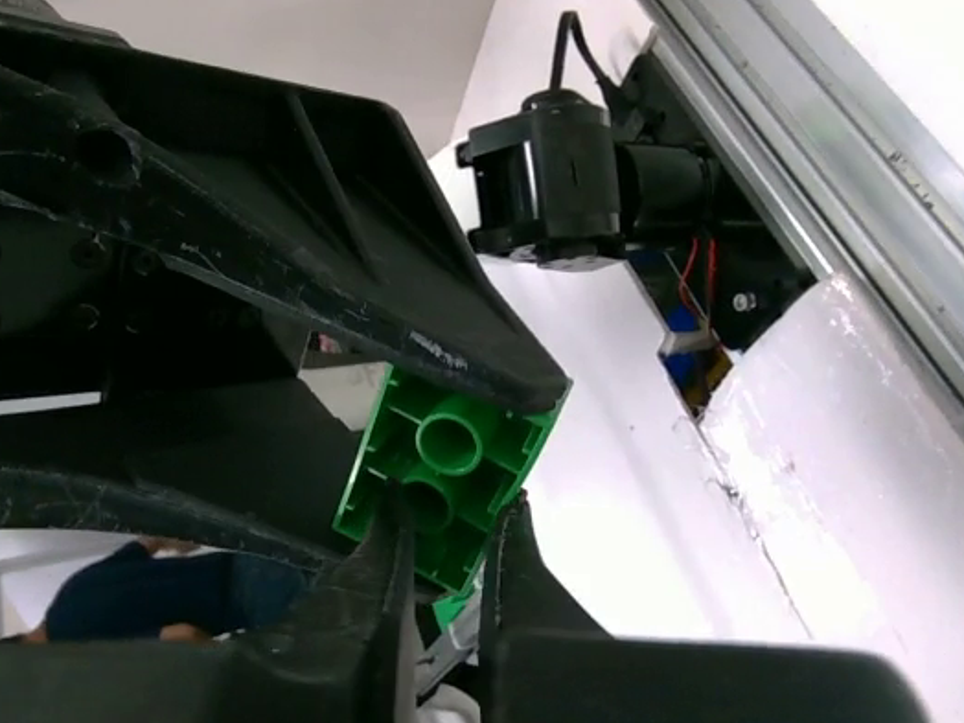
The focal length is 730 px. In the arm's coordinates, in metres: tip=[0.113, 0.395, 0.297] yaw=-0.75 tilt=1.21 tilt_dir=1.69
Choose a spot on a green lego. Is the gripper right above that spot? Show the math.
Green lego: pixel (446, 460)
Going straight down, the gripper lands at: (460, 507)
Error right in the image ≈ 0.013 m
Error up in the image ≈ 0.014 m
Image right, in the arm's axes = (cos(yaw), sin(yaw)) = (cos(-0.75), sin(-0.75)) = (0.732, -0.682)
Image up, in the arm's axes = (-sin(yaw), cos(yaw)) = (0.682, 0.732)
Move = error right * image right + error up * image up = 0.013 * (0.732, -0.682) + 0.014 * (0.682, 0.732) = (0.019, 0.001) m
Target = tip + move = (0.113, 0.395) + (0.019, 0.001) = (0.132, 0.396) m
Length of the move = sqrt(0.019^2 + 0.001^2) = 0.019 m
Lined up (within 0.02 m)? 0.019 < 0.02, so yes
